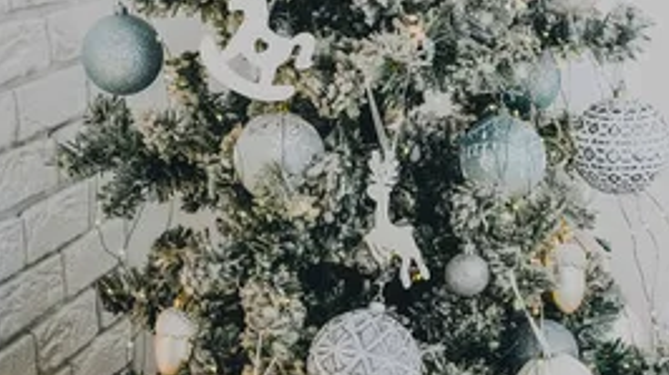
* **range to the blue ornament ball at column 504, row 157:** 1.54 m
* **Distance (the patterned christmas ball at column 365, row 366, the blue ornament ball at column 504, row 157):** 0.19 m
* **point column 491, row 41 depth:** 1.52 m
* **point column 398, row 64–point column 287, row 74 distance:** 0.09 m
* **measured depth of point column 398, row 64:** 1.52 m
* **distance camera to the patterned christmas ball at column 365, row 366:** 1.50 m
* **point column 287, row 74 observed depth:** 1.55 m
